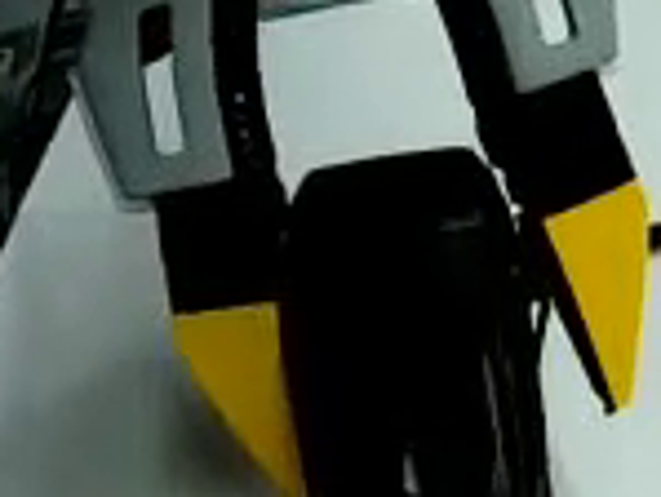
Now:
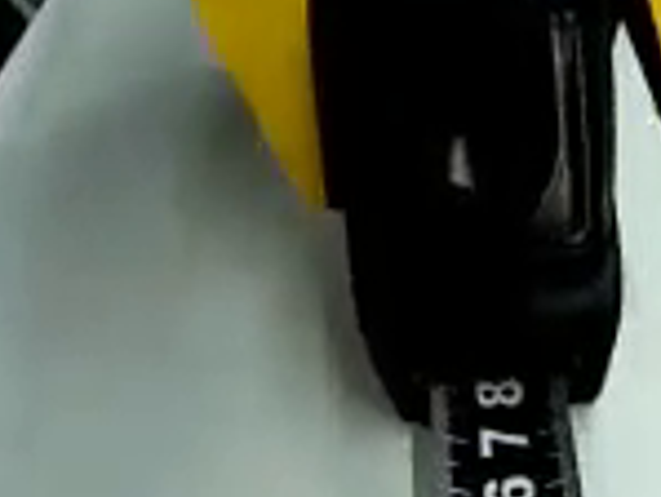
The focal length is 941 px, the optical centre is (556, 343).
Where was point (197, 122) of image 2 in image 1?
[160, 400]
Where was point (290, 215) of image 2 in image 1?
out of view
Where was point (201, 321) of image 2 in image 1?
out of view
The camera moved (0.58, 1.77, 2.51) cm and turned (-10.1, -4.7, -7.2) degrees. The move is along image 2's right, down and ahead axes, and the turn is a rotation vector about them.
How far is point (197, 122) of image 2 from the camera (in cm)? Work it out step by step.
Same point in image 1: (160, 400)
Lens distortion: too large to triangulate
Estimated depth ~ 23.9 cm
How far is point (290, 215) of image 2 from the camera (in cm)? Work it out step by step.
Same point in image 1: out of view, so can't triangulate
Estimated depth ~ 21.5 cm
